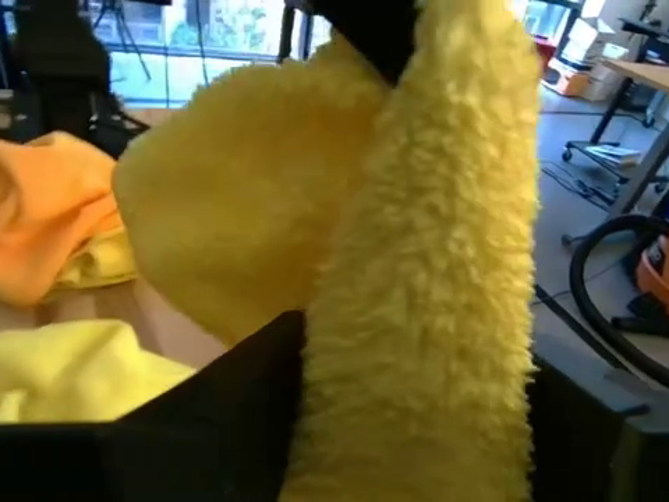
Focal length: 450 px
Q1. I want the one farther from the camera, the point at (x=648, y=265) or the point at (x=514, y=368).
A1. The point at (x=648, y=265).

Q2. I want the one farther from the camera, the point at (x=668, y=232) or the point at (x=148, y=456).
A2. The point at (x=668, y=232).

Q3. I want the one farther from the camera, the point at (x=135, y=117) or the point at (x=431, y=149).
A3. The point at (x=135, y=117).

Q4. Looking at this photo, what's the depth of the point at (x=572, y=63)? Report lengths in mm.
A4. 4402 millimeters.

